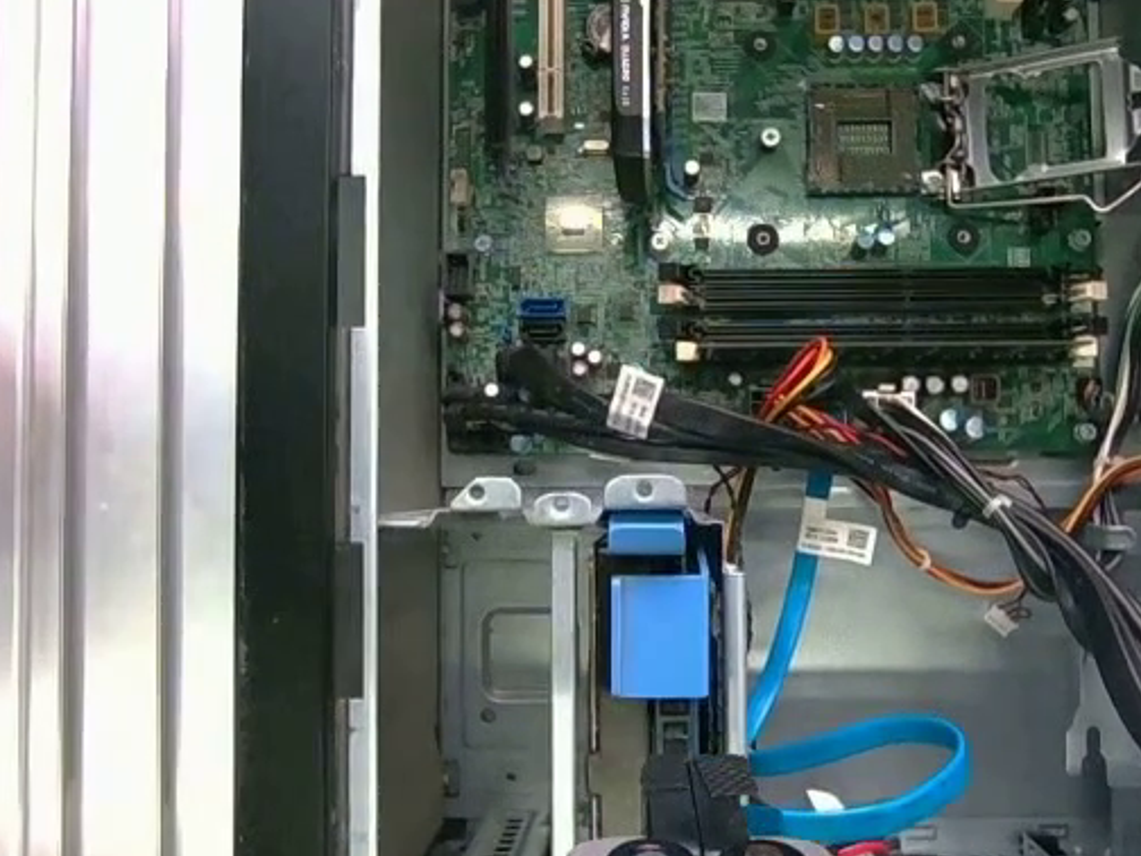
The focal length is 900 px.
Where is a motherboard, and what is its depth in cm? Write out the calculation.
Pixel: (707, 137)
Endpoints: (447, 176), (1056, 176)
Span in pixels = 1056 - 447 = 609 px
Actual span ≈ 22.2 cm
Depth = focal length * actual span / span in pixels = 900 * 22.2 / 609 = 32.8 cm
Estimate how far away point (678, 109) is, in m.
0.34
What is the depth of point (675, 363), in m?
0.33
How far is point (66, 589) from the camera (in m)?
0.36
